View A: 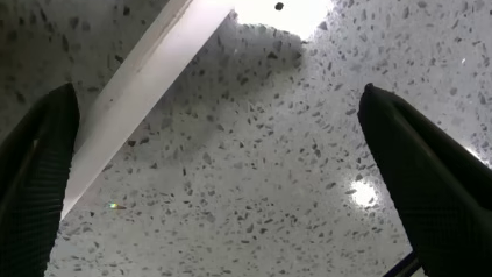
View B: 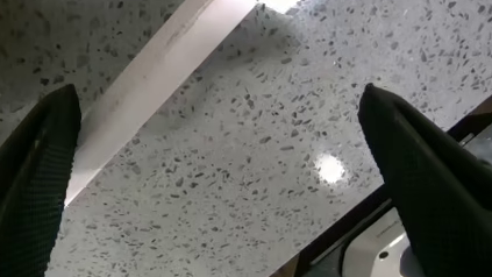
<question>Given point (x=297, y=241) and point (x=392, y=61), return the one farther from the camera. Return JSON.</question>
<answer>{"value": "point (x=297, y=241)"}</answer>
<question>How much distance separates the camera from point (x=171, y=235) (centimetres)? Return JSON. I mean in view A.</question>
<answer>{"value_cm": 17.6}</answer>
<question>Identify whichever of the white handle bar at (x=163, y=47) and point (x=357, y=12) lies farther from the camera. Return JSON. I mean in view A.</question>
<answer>{"value": "point (x=357, y=12)"}</answer>
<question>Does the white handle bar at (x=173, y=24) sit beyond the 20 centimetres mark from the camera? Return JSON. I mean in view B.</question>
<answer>{"value": false}</answer>
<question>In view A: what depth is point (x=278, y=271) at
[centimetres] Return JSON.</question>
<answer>{"value_cm": 20.9}</answer>
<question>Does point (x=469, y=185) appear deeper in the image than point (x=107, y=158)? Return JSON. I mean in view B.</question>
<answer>{"value": false}</answer>
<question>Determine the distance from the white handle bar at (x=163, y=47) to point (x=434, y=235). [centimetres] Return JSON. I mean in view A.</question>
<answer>{"value_cm": 8.0}</answer>
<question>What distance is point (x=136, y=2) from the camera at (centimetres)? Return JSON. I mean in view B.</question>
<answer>{"value_cm": 12.3}</answer>
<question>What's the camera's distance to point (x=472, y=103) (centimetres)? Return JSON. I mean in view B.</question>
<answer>{"value_cm": 20.3}</answer>
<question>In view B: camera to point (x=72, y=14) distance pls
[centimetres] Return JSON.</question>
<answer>{"value_cm": 11.8}</answer>
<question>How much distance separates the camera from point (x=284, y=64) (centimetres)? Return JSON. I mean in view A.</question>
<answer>{"value_cm": 14.9}</answer>
